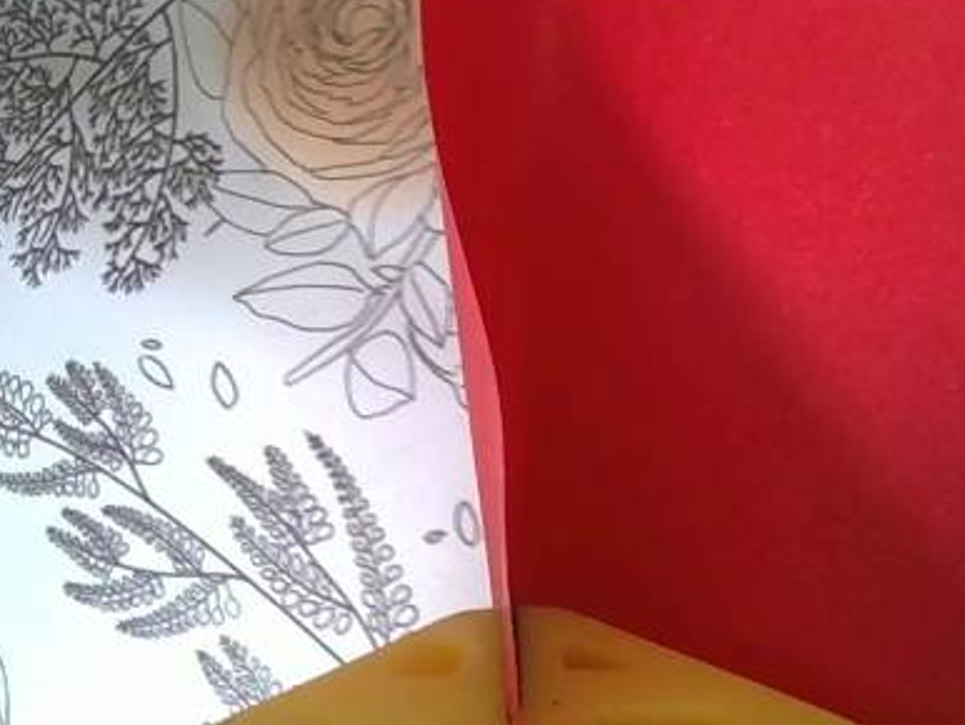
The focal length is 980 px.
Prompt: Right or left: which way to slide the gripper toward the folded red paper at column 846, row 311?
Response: right

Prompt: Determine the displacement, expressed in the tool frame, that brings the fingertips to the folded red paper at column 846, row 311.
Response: right 3.1 cm, up 3.1 cm and forward 1.2 cm

